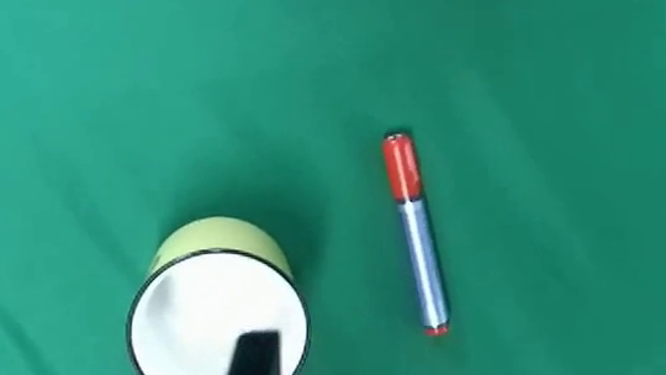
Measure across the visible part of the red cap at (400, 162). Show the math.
Actual size ≈ 4.0 cm
Opposite edges: (395, 134), (409, 200)
Apparent size = sqrt((409 - 395)^2 + (200 - 134)^2) = 67 px
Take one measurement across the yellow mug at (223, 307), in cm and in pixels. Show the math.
Actual size ≈ 9.2 cm
Opposite edges: (128, 346), (291, 281)
Apparent size = sqrt((291 - 128)^2 + (346 - 281)^2) = 175 px
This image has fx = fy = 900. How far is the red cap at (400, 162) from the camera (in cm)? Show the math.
Distance = focal length * actual size / apparent size = 900 * 4.0 / 67 = 53.7 cm
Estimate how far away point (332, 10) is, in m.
0.515
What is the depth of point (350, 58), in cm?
52.5
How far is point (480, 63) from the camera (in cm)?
53.8
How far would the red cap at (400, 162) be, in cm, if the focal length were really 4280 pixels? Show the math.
Distance = focal length * actual size / apparent size = 4280 * 4.0 / 67 = 255.5 cm
